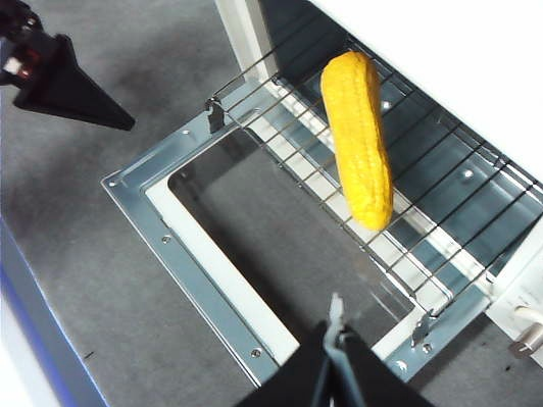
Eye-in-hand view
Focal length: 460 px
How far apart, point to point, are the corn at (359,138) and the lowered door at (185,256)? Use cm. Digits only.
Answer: 16.4
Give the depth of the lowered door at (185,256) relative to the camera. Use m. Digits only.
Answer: 0.356
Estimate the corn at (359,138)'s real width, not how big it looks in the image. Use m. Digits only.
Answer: 0.035
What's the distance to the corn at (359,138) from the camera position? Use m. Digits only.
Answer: 0.300
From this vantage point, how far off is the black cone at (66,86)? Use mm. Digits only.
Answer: 332
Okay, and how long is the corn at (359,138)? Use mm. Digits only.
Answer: 127
